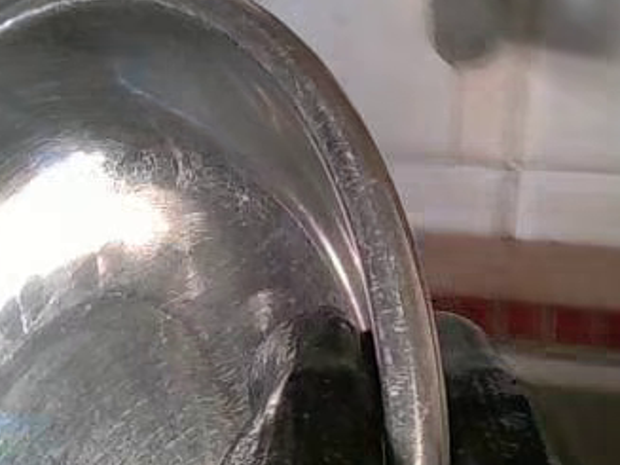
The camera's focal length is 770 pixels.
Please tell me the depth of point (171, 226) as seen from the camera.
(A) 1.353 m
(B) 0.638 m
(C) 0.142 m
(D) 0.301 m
C

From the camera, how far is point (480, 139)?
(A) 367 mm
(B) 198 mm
A

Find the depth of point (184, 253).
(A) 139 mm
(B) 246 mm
A

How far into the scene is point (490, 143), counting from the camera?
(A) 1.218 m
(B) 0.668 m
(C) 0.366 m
C

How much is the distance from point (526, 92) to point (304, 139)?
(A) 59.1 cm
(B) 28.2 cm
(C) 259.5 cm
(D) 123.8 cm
B

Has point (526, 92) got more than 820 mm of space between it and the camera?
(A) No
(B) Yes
A

